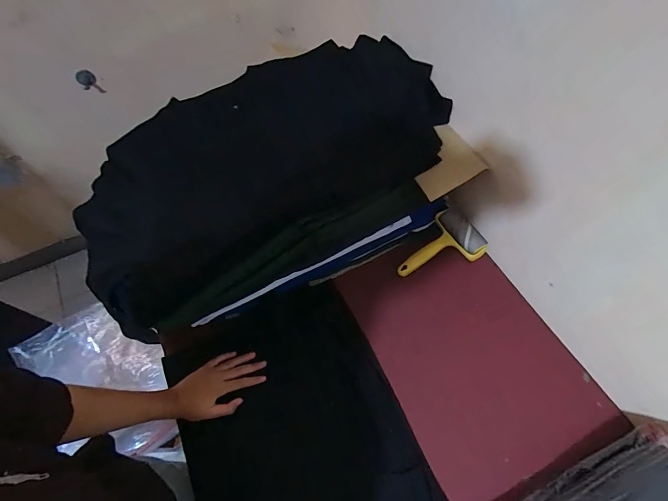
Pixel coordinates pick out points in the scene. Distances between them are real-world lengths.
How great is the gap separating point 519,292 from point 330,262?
1.189 feet

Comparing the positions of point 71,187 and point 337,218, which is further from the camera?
point 71,187

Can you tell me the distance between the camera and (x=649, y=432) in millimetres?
522

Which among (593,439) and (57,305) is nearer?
(593,439)

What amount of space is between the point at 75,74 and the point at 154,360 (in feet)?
3.14

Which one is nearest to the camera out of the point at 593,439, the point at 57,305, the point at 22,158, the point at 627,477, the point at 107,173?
the point at 627,477

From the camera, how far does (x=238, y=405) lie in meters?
0.61

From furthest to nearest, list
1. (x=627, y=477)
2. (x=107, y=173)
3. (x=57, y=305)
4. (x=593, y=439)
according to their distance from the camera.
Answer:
(x=57, y=305) > (x=107, y=173) > (x=593, y=439) > (x=627, y=477)

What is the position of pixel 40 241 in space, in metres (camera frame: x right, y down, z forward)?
(-1.242, -0.038, 1.529)

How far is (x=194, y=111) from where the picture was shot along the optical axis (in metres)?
0.67

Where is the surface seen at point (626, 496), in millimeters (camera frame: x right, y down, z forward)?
(353, 297, 434)

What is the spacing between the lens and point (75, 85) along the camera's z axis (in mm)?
1192

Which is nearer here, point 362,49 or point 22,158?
point 362,49

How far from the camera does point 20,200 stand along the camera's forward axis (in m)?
1.39

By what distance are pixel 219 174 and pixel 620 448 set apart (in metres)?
0.80

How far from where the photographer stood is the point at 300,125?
719 millimetres

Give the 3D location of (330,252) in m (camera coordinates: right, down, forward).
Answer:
(-0.006, 0.003, 0.654)

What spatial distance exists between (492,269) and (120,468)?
2.273 ft

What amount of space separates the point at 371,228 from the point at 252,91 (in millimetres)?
342

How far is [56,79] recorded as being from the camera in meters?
1.16

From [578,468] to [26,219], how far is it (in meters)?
1.89

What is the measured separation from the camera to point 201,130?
684mm

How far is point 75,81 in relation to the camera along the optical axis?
1.17 m
